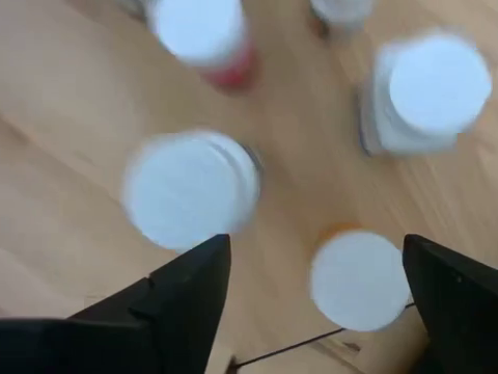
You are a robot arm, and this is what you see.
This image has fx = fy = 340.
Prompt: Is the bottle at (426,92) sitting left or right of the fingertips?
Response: Right

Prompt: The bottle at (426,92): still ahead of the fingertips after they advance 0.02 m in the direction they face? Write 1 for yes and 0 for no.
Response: 1

